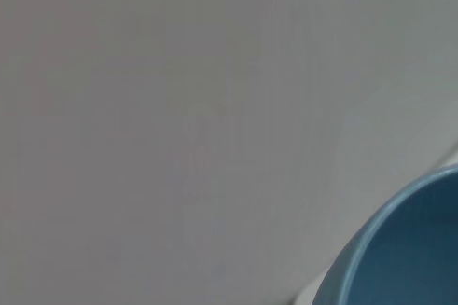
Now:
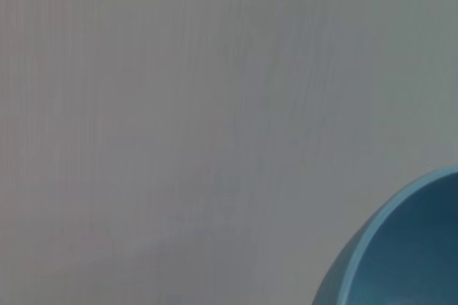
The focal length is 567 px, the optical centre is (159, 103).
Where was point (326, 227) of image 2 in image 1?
[142, 247]
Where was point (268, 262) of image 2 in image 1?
[88, 304]
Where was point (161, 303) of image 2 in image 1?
out of view
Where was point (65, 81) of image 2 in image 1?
out of view
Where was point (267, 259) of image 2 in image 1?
[85, 302]
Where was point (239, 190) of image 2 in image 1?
[19, 252]
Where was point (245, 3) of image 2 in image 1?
out of view
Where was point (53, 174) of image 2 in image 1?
out of view
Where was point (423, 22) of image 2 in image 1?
[168, 26]
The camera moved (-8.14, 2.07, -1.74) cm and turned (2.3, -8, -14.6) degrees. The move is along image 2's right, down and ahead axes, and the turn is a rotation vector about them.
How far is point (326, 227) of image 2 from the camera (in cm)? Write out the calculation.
In image 1: (142, 247)
Lens distortion: small
Corrected for the turn = (142, 247) rotated by (-2.3, 8, 14.6) degrees = (182, 272)
Disparity in x = 182 − 326 = -144 px
Pixels from centre = 182 − 159 = 23 px
Depth = (focal length × move right − pixels from centre × move ahead) / disparity = (567 × (-8.14) − 23 × (-1.74)) / (-144) = (-4615.38 − (-40.02)) / (-144) = -4575.36 / (-144) = 31.8 cm
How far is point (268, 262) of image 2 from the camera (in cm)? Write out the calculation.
In image 1: (88, 304)
Lens distortion: small
Corrected for the turn = (88, 304) rotated by (-2.3, 8, 14.6) degrees = (115, 312)
Disparity in x = 115 − 268 = -153 px
Pixels from centre = 115 − 159 = -44 px
Depth = (focal length × move right − pixels from centre × move ahead) / disparity = (567 × (-8.14) − (-44) × (-1.74)) / (-153) = (-4615.38 − 76.56) / (-153) = -4691.94 / (-153) = 30.7 cm
